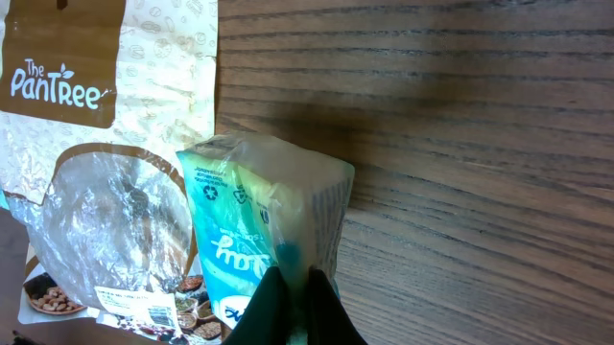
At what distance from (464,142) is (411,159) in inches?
0.81

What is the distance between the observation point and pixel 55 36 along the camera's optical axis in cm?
14.5

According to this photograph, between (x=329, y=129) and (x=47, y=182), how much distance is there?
0.153 m

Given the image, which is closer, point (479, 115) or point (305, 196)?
point (305, 196)

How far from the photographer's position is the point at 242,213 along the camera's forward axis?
0.290ft

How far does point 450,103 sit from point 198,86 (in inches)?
4.14

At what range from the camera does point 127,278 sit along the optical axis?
185mm

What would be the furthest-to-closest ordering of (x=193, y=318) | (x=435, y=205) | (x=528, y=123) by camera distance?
(x=193, y=318)
(x=435, y=205)
(x=528, y=123)

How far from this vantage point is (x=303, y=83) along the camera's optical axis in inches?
5.12

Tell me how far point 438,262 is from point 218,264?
97 millimetres

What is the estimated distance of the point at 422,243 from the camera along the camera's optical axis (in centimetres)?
13.9

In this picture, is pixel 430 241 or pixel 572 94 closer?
pixel 572 94

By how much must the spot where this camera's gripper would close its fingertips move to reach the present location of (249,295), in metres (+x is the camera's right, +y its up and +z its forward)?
(-0.018, -0.006, 0.007)

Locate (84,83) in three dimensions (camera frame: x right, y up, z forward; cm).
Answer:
(-10.1, 4.0, 14.2)

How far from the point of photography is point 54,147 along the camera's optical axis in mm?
155

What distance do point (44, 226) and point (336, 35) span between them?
18.9 cm

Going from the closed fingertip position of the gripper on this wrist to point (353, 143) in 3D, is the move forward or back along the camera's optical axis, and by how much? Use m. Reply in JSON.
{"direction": "forward", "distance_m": 0.037}

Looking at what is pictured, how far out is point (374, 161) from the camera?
13.2cm

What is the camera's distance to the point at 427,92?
114 mm

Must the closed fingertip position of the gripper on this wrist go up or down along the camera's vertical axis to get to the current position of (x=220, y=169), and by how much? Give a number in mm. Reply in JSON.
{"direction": "up", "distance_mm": 35}

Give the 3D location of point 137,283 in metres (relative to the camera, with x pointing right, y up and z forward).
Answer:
(-0.101, -0.068, 0.187)

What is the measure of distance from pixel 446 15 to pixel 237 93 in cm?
9.0

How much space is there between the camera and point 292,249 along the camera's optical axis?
3.25 inches

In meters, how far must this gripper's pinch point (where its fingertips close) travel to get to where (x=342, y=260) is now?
0.068

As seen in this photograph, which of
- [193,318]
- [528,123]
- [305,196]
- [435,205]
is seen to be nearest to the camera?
[305,196]

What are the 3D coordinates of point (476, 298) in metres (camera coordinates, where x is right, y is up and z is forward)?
(0.078, -0.058, 0.140)

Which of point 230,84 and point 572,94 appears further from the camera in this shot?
point 230,84
